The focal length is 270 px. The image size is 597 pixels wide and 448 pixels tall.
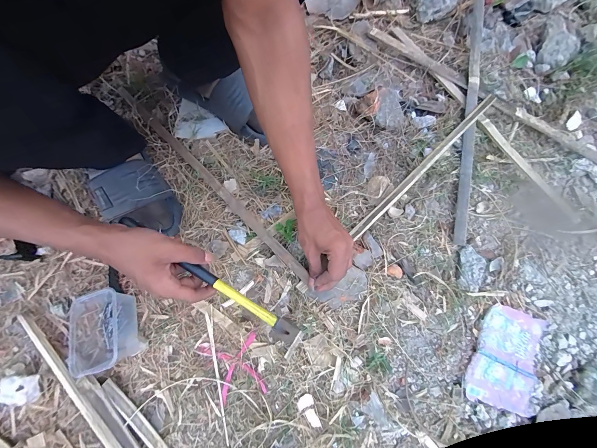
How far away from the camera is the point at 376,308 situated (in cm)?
43.6

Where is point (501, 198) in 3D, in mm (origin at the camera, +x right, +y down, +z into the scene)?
(367, -45, 486)

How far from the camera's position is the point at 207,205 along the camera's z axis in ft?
1.521

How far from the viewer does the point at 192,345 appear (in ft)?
1.357

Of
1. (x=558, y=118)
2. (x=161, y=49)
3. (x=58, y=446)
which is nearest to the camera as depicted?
(x=58, y=446)

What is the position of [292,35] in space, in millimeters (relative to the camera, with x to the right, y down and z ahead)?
(-6, -184, 263)

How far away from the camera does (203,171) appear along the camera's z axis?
18.10 inches

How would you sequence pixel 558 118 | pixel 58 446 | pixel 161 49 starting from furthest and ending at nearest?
pixel 558 118, pixel 161 49, pixel 58 446

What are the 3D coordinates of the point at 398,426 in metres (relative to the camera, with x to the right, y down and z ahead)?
(0.153, 0.309, 0.410)

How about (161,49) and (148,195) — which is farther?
(161,49)

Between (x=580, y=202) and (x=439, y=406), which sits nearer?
(x=439, y=406)

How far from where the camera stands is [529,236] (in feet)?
1.562

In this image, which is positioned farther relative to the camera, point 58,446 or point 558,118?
point 558,118

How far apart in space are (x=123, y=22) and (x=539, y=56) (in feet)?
2.545

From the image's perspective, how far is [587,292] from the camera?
1.504 ft

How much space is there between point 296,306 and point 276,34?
0.355 meters

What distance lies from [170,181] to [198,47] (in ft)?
0.773

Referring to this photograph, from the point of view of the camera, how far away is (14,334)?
42.0 centimetres

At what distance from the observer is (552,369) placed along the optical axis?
1.436ft

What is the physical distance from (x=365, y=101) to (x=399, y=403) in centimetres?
52.1

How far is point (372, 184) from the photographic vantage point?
19.21 inches

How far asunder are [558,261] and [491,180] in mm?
178

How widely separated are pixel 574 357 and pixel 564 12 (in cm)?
69.4
